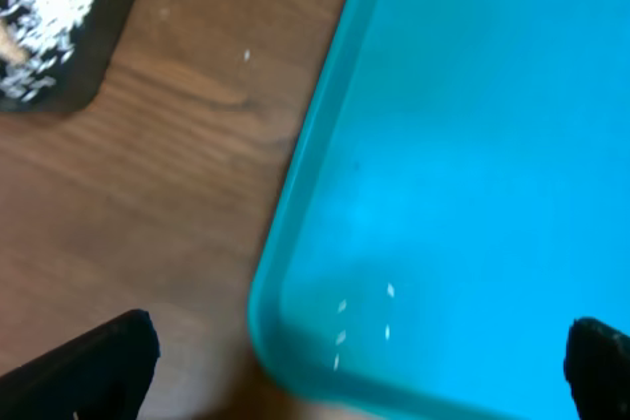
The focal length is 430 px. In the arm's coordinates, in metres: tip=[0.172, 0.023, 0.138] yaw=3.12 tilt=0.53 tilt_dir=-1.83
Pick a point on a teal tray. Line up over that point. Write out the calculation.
Teal tray: at (537, 182)
Spot straight below the gripper: (326, 256)
Gap right in the picture ≈ 0.124 m
Gap up in the picture ≈ 0.043 m
Picture right, in the arm's axes = (cos(yaw), sin(yaw)) = (cos(3.12), sin(3.12)) = (-1.000, 0.022)
Picture up, in the arm's axes = (-sin(yaw), cos(yaw)) = (-0.022, -1.000)
Move = gap right × picture right + gap up × picture up = 0.124 × (-1.000, 0.022) + 0.043 × (-0.022, -1.000) = (-0.125, -0.040) m
Goal = tip + move = (0.172, 0.023) + (-0.125, -0.040) = (0.047, -0.017) m
Length of the move = √((-0.125)² + (-0.040)²) = 0.131 m
Lined up before the move (within 0.02 m)? 0.131 ≥ 0.02, so no
